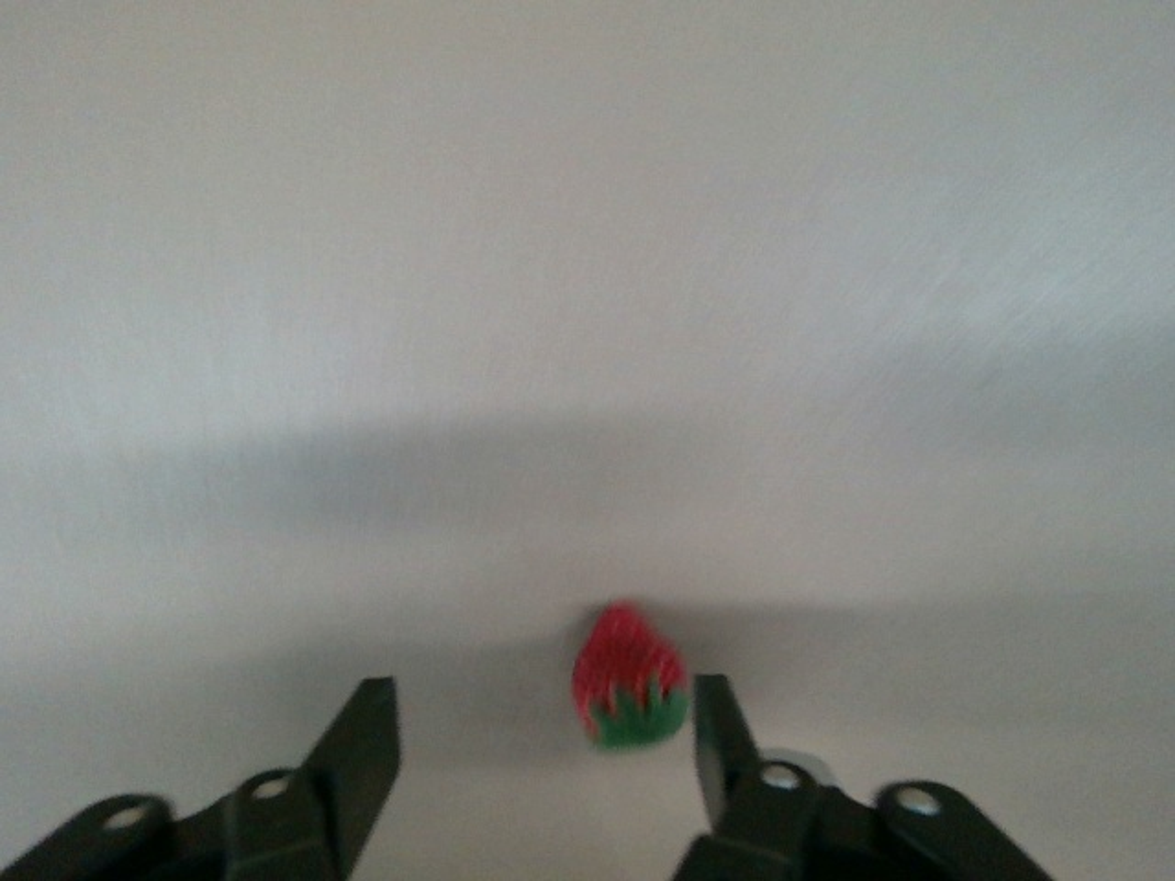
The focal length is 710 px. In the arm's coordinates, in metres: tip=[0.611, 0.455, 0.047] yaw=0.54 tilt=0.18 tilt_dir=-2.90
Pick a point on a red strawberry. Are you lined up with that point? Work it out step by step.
Red strawberry: at (630, 683)
Spot straight below the gripper: (577, 642)
Error right in the picture ~ 0.018 m
Error up in the picture ~ -0.004 m
Picture right, in the arm's axes = (cos(yaw), sin(yaw)) = (cos(0.54), sin(0.54)) = (0.858, 0.514)
Picture up, in the arm's axes = (-sin(yaw), cos(yaw)) = (-0.514, 0.858)
Move = error right * picture right + error up * picture up = 0.018 * (0.858, 0.514) + (-0.004) * (-0.514, 0.858) = (0.017, 0.006) m
New position = tip + move = (0.611, 0.455) + (0.017, 0.006) = (0.628, 0.461) m
Distance to move = sqrt(0.017**2 + 0.006**2) = 0.018 m
Lined up (within 0.02 m)? 0.018 < 0.02, so yes
